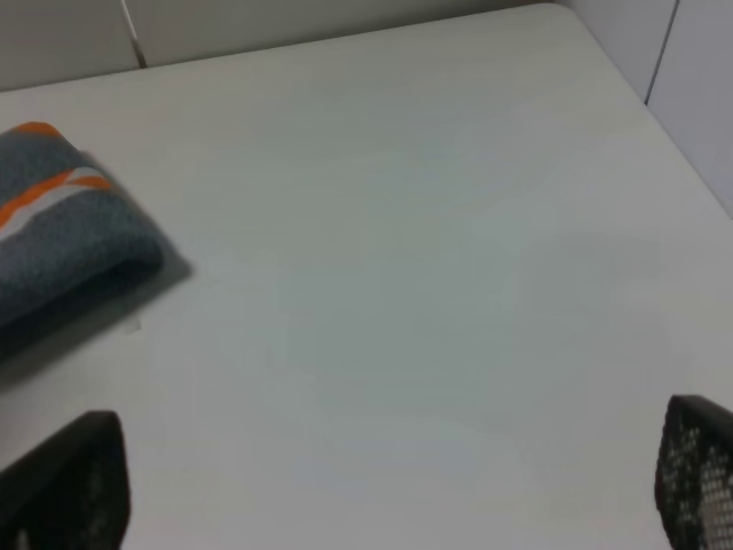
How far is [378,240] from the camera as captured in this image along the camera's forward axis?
502 millimetres

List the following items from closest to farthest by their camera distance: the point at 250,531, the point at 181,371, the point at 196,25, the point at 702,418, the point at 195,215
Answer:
the point at 702,418, the point at 250,531, the point at 181,371, the point at 195,215, the point at 196,25

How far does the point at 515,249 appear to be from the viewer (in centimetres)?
49.2

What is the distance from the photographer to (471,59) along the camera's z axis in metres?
0.637

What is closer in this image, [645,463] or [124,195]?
[645,463]

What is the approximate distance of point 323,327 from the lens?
456 mm

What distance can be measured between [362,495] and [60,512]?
0.981 ft

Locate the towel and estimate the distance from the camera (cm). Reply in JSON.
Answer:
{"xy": [57, 229], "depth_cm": 46.9}

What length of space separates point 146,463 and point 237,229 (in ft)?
0.600

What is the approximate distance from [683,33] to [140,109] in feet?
1.440

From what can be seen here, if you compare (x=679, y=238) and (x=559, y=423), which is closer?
(x=559, y=423)

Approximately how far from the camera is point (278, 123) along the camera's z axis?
58.9cm

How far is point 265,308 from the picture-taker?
1.531 feet

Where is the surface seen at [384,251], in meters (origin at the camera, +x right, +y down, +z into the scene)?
(0.011, -0.017, 0.495)

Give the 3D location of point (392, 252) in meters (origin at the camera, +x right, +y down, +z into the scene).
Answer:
(0.017, -0.017, 0.494)

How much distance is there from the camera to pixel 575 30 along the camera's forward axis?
25.96 inches

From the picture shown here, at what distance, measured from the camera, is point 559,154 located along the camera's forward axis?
0.554 m

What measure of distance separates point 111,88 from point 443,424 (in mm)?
430
